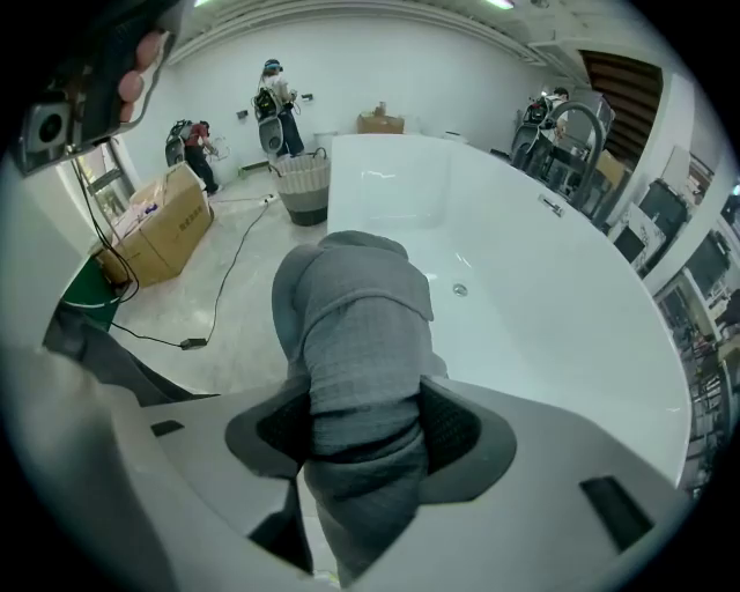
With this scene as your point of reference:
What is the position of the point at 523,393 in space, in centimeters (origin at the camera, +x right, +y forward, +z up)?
(56.7, 47.6, -37.1)

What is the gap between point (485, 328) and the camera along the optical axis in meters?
0.642

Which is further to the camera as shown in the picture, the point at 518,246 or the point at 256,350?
the point at 256,350

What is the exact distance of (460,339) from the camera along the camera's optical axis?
630 millimetres

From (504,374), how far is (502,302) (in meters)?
0.292

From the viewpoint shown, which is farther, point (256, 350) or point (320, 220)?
point (320, 220)

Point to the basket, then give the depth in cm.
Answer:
(303,186), 88.6 cm

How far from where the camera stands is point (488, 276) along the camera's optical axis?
2.309 ft

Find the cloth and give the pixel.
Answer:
(353, 337)

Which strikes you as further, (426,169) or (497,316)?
(426,169)

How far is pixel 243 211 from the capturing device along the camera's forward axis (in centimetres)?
140.2

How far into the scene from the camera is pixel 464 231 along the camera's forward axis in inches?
32.07

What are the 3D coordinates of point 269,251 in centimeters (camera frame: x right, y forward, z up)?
(-65.2, 101.9, 27.7)

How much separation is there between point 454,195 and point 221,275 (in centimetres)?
146.1

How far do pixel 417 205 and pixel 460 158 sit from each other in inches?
13.71

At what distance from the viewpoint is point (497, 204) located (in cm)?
58.6

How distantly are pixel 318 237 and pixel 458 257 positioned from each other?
33.96 inches

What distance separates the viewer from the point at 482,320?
0.663 metres

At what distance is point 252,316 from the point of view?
743mm
